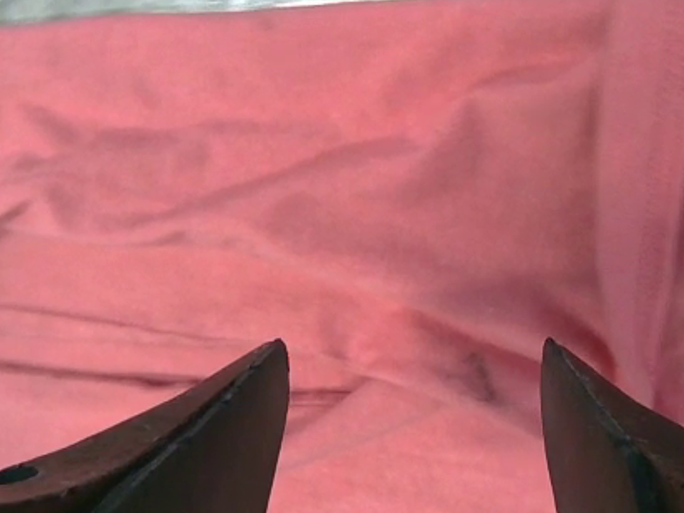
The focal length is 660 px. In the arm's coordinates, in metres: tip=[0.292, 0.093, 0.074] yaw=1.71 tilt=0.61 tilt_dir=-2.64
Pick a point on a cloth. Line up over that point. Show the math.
Cloth: pixel (411, 190)
Spot straight below the gripper: (468, 276)
Error right in the image ~ -0.018 m
Error up in the image ~ 0.026 m
Image right, in the arm's axes = (cos(yaw), sin(yaw)) = (cos(1.71), sin(1.71)) = (-0.139, 0.990)
Image up, in the arm's axes = (-sin(yaw), cos(yaw)) = (-0.990, -0.139)
Move = error right * image right + error up * image up = -0.018 * (-0.139, 0.990) + 0.026 * (-0.990, -0.139) = (-0.023, -0.021) m
Goal = tip + move = (0.292, 0.093) + (-0.023, -0.021) = (0.269, 0.072) m
Distance to move = sqrt((-0.023)**2 + (-0.021)**2) = 0.031 m
Lined up before the move (within 0.02 m)? 0.031 >= 0.02, so no
